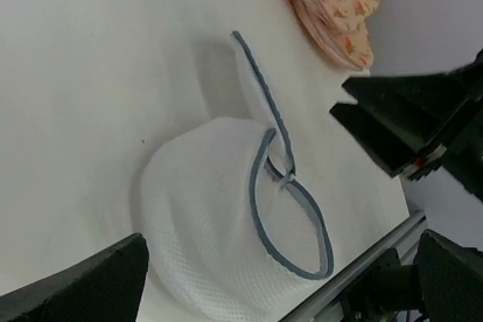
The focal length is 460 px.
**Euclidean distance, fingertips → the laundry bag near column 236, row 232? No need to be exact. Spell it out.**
Seventeen centimetres

